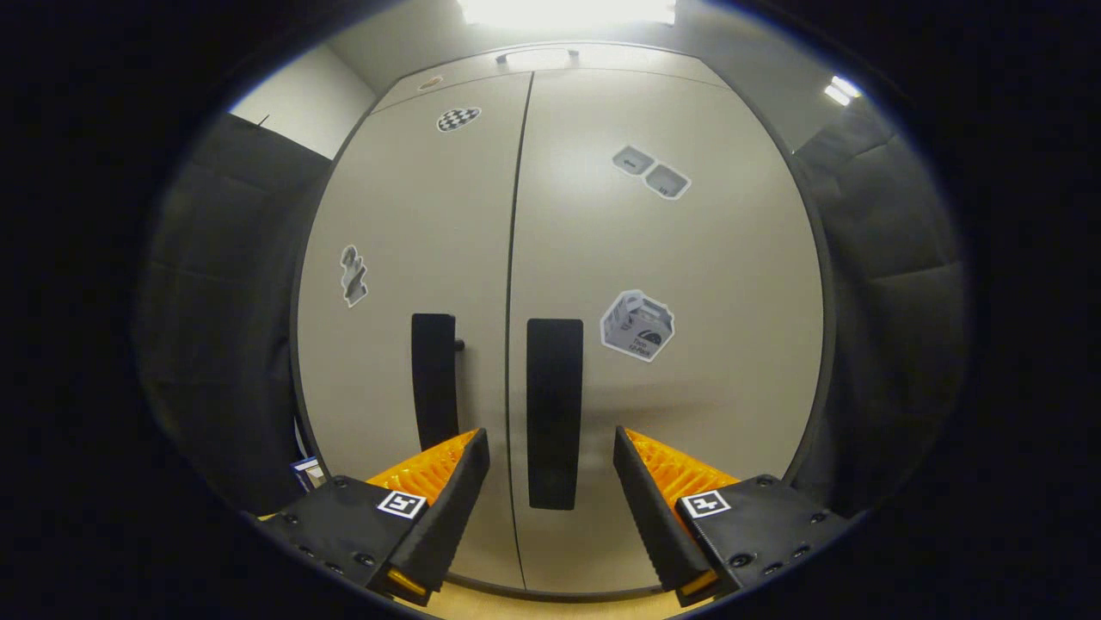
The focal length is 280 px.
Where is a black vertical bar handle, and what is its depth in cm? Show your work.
Location: (556, 334)
Edges: (526, 413), (580, 415)
Apparent size = √((580 - 526)² + (415 - 413)²) = 54 px
Actual size ≈ 3.1 cm
Depth = focal length · actual size / apparent size = 280 · 3.1 / 54 = 16.1 cm
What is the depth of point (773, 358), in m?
0.15
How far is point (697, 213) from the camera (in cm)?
16.8
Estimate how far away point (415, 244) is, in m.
0.20
